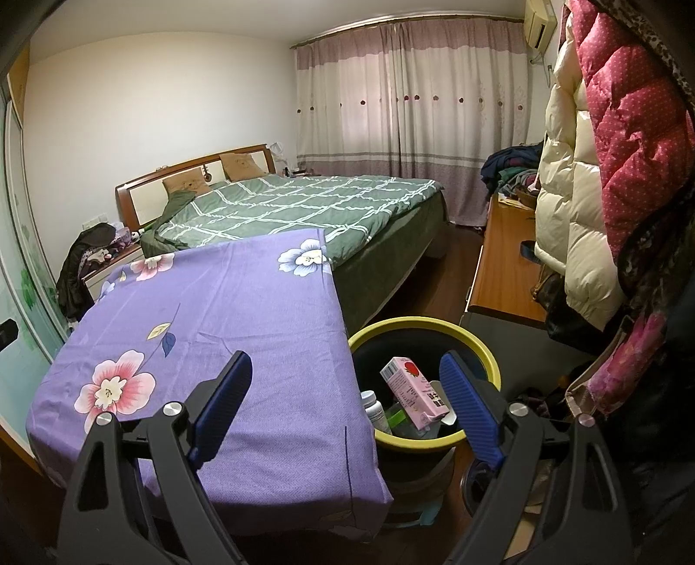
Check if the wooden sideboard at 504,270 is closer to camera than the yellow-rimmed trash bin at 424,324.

No

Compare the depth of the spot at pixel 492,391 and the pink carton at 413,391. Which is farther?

The pink carton at 413,391

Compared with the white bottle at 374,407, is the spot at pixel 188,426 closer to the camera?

Yes

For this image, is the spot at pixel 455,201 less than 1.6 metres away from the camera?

No

